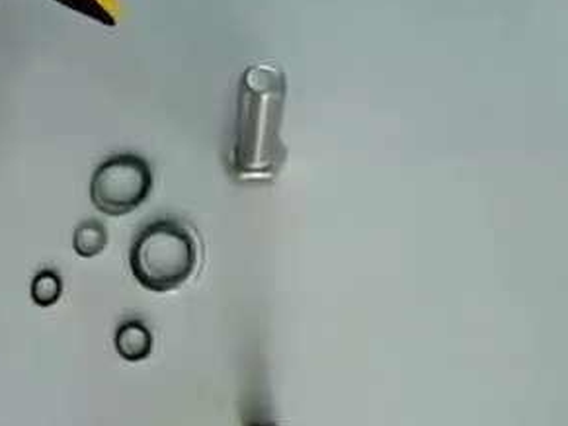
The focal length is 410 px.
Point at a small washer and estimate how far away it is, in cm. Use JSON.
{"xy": [120, 186], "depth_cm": 20.8}
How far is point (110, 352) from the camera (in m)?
0.183
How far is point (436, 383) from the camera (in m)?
0.189
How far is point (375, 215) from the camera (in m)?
0.213
